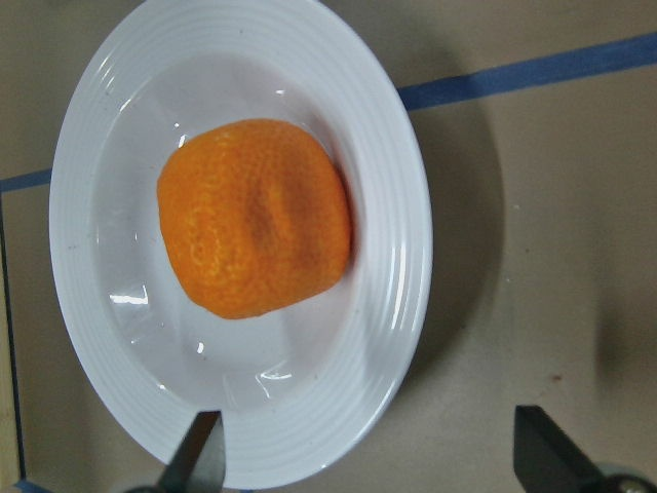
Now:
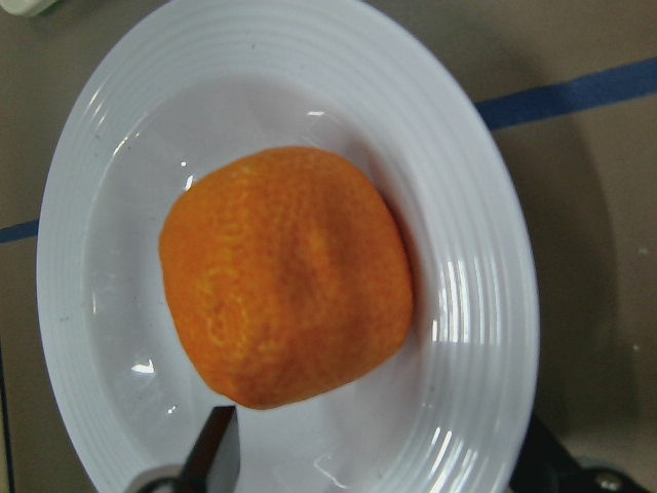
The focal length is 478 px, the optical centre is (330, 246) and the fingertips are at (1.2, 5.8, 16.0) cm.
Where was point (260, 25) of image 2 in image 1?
[247, 15]
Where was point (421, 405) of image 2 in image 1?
[349, 322]
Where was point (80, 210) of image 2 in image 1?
[89, 156]
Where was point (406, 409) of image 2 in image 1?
[338, 327]
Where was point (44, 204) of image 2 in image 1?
[58, 147]
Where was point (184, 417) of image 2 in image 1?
[169, 334]
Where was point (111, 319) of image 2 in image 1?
[112, 250]
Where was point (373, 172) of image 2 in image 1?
[327, 142]
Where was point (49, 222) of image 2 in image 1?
[62, 163]
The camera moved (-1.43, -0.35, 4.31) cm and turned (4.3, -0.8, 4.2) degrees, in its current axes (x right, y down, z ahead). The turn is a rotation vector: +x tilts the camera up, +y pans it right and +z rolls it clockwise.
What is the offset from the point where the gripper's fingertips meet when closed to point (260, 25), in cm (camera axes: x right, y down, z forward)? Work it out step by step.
In image 1: (247, 15)
Lens distortion: small
Corrected for the turn = (247, 15) rotated by (-4.3, 0.8, -4.2) degrees = (242, 64)
Shift in y = 64 - 25 = 39 px
Pixels from centre = 64 - 246 = -182 px
Depth = (focal length · move down - pixels from centre · move ahead) / shift = (478 · (-0.35) - (-182) · 4.31) / 39 = (-167.3 - (-784.42)) / 39 = 617.12 / 39 = 15.8 cm
Right of the camera = (x - centre x) · depth / focal length = (260 - 330) · 15.8 / 478 = -2.3 cm
Down from the camera = (y - centre y) · depth / focal length = (25 - 246) · 15.8 / 478 = -7.3 cm
Offset = (right, down, depth) - fingertips = (-2.3, -7.3, 15.8) - (1.2, 5.8, 16.0) = (-3.5, -13.1, -0.2) cm
Between the fingers? no
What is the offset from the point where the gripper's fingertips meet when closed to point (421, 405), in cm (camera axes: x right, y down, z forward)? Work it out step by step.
In image 1: (349, 322)
Lens distortion: small
Corrected for the turn = (349, 322) rotated by (-4.3, 0.8, -4.2) degrees = (363, 357)
Shift in x = 363 - 421 = -58 px
Pixels from centre = 363 - 330 = 33 px
Depth = (focal length · move right - pixels from centre · move ahead) / shift = (478 · (-1.43) - 33 · 4.31) / (-58) = (-683.54 - 142.23) / (-58) = -825.77 / (-58) = 14.2 cm
Right of the camera = (x - centre x) · depth / focal length = (421 - 330) · 14.2 / 478 = 2.7 cm
Down from the camera = (y - centre y) · depth / focal length = (405 - 246) · 14.2 / 478 = 4.7 cm
Offset = (right, down, depth) - fingertips = (2.7, 4.7, 14.2) - (1.2, 5.8, 16.0) = (1.5, -1.1, -1.8) cm
Between the fingers? maybe
